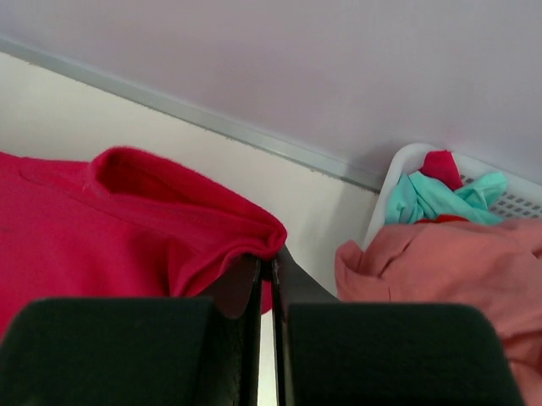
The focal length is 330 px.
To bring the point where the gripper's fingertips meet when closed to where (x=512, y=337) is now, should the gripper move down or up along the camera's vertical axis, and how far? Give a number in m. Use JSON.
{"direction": "down", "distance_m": 0.086}

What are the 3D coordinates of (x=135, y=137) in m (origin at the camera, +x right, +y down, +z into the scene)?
(-0.195, -0.093, 0.471)

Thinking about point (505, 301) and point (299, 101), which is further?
point (299, 101)

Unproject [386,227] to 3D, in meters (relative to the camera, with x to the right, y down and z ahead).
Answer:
(0.113, 0.024, 0.326)

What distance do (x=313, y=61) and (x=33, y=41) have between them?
439 mm

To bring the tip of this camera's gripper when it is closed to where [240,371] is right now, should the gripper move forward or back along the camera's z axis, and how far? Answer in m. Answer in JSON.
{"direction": "back", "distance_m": 0.089}

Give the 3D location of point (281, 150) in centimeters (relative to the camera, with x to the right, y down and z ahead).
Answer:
(1.4, -7.5, 48.3)

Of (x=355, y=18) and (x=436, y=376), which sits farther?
(x=355, y=18)

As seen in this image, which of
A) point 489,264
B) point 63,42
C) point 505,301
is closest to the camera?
point 505,301

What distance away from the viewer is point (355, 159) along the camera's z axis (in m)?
0.464

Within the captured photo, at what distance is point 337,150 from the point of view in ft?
1.512

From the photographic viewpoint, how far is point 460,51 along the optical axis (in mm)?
266

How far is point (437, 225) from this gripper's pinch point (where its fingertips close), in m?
0.202

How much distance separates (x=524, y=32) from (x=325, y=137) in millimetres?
236

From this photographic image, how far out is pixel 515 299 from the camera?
23.2cm

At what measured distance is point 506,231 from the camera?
297 millimetres

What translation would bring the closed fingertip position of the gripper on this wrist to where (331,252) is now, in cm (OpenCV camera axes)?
(8.0, 4.7, 28.5)

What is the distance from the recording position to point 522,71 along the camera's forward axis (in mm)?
263

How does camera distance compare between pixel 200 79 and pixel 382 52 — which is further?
pixel 200 79

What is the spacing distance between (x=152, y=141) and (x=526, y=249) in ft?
1.479

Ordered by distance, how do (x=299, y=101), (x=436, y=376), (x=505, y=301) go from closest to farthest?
(x=436, y=376), (x=505, y=301), (x=299, y=101)

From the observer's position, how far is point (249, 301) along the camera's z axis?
0.079 meters

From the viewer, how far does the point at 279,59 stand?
347 millimetres

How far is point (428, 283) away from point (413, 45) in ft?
0.649

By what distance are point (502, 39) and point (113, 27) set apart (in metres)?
0.403

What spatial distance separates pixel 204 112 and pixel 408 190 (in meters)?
0.307

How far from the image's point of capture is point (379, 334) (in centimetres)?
3.2
